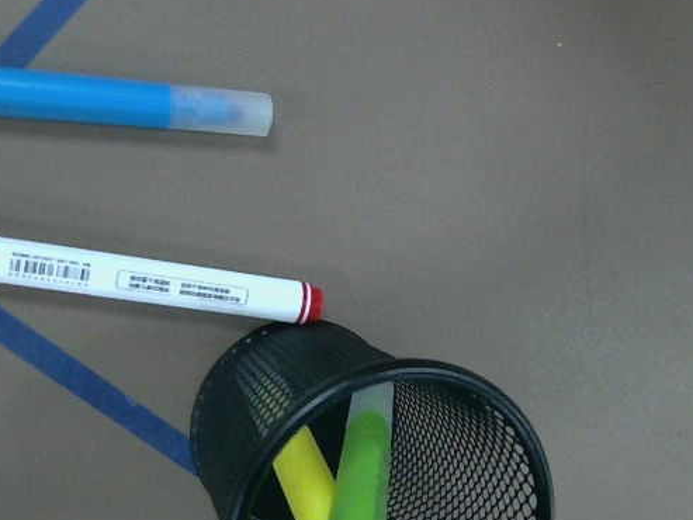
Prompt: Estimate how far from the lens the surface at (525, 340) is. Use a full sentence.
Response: From the lens, the surface at (525, 340) is about 11.2 inches away.

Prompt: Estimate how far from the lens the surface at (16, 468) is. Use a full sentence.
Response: From the lens, the surface at (16, 468) is about 8.6 inches away.

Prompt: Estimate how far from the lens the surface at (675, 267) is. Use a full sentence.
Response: From the lens, the surface at (675, 267) is about 12.3 inches away.

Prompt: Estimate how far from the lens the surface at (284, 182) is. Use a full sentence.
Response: From the lens, the surface at (284, 182) is about 9.6 inches away.

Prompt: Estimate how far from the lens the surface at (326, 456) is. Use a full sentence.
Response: From the lens, the surface at (326, 456) is about 9.8 inches away.

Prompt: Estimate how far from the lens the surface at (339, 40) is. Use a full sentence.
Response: From the lens, the surface at (339, 40) is about 9.8 inches away.

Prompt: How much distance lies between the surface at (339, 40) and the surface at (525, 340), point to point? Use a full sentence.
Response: In the real scene, the surface at (339, 40) and the surface at (525, 340) are separated by 5.9 inches, point to point.

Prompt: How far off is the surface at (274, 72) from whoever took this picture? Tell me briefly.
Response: The surface at (274, 72) is at a depth of 9.5 inches.

